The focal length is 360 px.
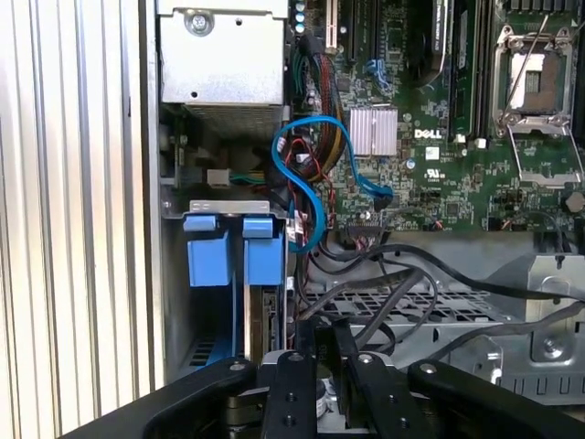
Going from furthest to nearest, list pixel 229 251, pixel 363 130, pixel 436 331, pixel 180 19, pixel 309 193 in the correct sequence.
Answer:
pixel 363 130 > pixel 436 331 > pixel 309 193 > pixel 229 251 > pixel 180 19

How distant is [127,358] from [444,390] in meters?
0.34

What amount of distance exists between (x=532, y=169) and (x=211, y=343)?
0.34m

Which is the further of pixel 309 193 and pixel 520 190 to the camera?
pixel 520 190

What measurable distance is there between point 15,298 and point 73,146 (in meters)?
0.15

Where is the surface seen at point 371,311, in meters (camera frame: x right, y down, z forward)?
(0.067, 0.074, 0.306)

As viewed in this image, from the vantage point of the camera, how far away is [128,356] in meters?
0.35

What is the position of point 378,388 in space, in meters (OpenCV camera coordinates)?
(0.021, 0.040, 0.088)

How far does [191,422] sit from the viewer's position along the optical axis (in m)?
0.09

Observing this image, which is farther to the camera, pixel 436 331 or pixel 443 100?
pixel 443 100

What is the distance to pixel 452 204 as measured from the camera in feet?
1.15

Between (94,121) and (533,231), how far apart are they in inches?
17.51

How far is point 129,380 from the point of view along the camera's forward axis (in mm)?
348

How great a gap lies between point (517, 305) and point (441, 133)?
165 mm

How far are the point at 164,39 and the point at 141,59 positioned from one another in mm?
16

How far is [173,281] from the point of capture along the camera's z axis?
0.22 m

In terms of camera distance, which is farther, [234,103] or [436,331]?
[436,331]

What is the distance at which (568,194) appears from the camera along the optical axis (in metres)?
0.36

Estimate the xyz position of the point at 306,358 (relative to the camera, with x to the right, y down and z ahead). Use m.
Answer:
(0.004, 0.040, 0.108)

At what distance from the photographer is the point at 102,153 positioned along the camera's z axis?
13.12 inches

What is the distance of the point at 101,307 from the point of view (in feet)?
1.12

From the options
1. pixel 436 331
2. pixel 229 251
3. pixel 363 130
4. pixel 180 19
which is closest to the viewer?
pixel 180 19

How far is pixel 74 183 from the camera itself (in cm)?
33.3
